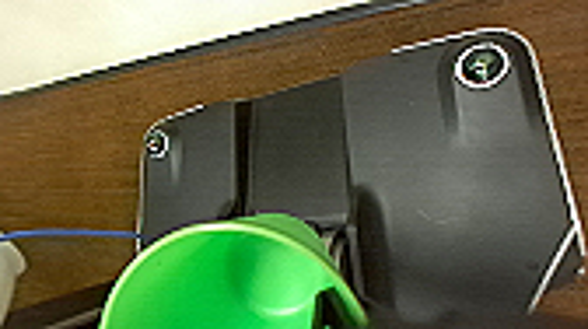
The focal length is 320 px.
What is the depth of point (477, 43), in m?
0.383
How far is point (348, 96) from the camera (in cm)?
45.4
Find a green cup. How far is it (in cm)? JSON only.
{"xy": [236, 274], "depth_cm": 17.7}
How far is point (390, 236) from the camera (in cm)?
38.8
